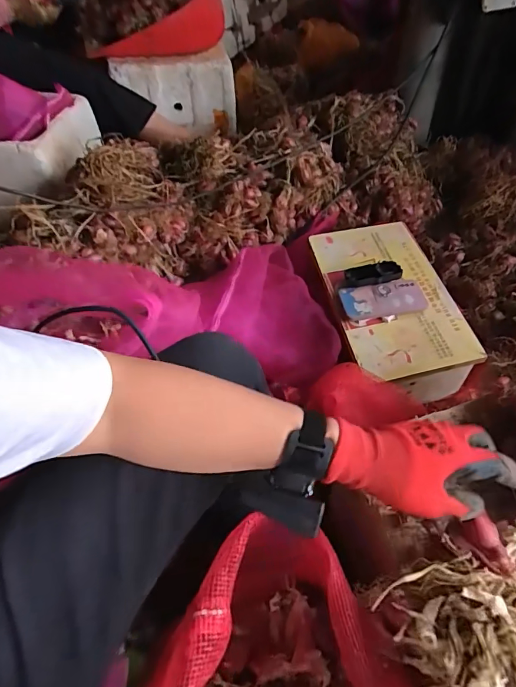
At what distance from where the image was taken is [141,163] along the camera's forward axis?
1062 mm

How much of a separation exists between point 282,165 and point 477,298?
56.5 centimetres

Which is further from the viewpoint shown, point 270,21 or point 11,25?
point 270,21

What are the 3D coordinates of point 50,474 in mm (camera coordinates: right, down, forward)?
(-175, 112, 402)

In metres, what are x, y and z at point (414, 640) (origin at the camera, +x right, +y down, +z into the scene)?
(0.136, 0.251, 0.371)

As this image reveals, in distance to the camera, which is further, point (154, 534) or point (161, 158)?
point (161, 158)

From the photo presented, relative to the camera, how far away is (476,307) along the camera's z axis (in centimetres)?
95.1

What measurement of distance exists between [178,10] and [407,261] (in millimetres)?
982

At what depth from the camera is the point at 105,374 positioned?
0.32 m

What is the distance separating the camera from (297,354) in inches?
32.02

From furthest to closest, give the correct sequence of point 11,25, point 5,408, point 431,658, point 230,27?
point 230,27
point 11,25
point 431,658
point 5,408

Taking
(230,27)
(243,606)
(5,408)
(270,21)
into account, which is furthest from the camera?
(270,21)

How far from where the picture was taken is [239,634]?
0.51 m

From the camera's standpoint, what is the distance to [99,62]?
4.431 feet

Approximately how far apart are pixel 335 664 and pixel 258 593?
0.11 m

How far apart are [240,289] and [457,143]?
940mm

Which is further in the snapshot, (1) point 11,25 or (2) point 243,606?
(1) point 11,25

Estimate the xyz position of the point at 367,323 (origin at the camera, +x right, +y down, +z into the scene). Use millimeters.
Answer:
(215, -42, 819)

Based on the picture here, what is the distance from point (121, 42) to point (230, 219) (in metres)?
0.74

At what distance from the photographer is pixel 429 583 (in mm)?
384

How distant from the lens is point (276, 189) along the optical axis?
3.392ft

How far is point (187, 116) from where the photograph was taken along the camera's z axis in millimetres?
1419

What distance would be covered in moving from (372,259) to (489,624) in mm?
693
